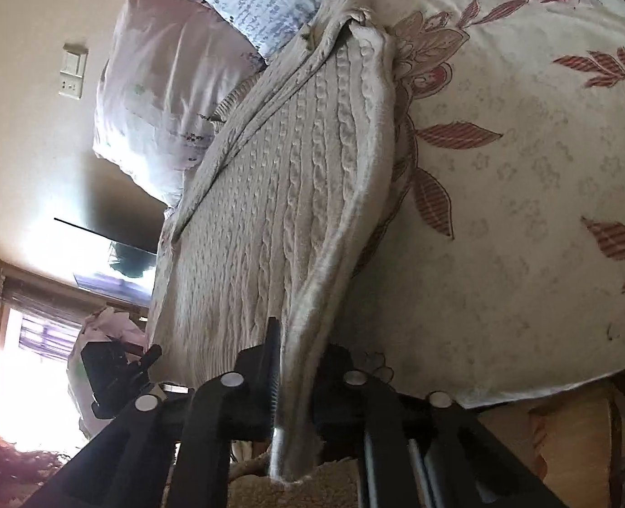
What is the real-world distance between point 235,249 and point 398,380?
0.18 metres

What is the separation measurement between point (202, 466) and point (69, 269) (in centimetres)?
299.4

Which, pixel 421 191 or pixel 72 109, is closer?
pixel 421 191

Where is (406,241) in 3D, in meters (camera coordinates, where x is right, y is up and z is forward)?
(0.040, 0.005, 0.115)

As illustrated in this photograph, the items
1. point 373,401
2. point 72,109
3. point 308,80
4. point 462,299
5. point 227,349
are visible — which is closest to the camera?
point 373,401

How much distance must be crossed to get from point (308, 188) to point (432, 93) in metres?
0.10

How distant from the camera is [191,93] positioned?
409 millimetres

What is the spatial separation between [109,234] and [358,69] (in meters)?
1.19

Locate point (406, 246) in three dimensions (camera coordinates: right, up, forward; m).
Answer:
(0.040, 0.003, 0.114)

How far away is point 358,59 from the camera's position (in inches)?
6.48

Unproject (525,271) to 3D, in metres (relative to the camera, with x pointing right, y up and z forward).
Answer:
(0.070, -0.006, 0.072)

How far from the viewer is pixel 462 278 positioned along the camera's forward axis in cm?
9.1

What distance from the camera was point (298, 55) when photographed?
0.24 metres

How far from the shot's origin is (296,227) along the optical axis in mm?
170

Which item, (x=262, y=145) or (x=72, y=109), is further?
(x=72, y=109)

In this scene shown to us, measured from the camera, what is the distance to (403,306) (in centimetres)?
10.8

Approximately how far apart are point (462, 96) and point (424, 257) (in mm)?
79

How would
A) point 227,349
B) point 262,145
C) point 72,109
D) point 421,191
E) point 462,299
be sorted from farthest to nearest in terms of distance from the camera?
point 72,109, point 262,145, point 227,349, point 421,191, point 462,299

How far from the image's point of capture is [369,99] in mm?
138

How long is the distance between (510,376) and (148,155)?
0.67 metres

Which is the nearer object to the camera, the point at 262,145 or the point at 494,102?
the point at 494,102

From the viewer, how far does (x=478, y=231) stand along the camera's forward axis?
90 millimetres

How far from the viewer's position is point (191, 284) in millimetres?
343
